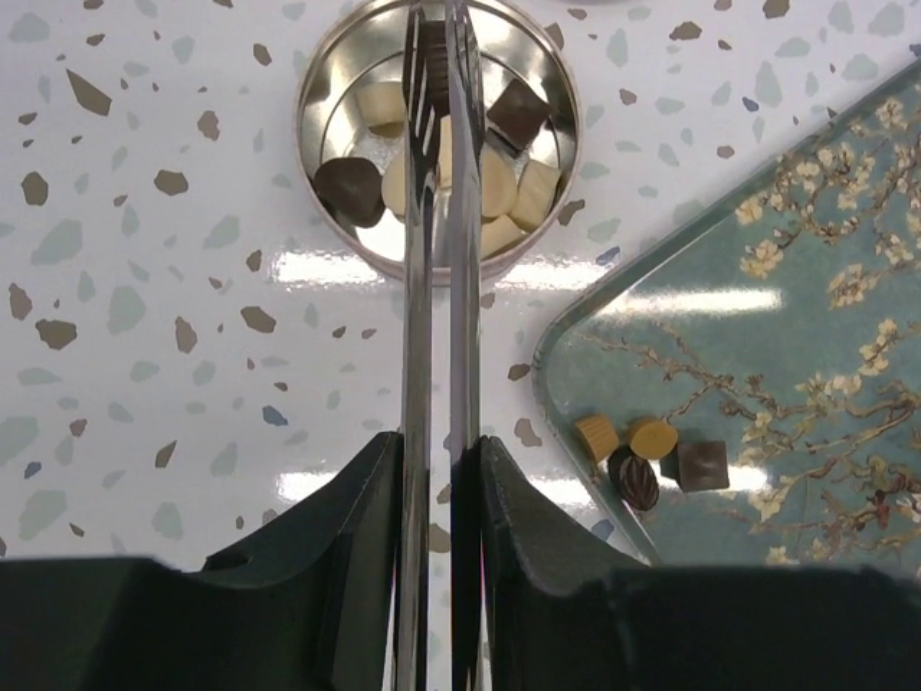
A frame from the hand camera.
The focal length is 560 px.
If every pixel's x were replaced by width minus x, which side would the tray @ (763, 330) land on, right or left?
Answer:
left
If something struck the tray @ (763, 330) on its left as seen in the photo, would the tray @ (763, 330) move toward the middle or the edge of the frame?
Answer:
the edge
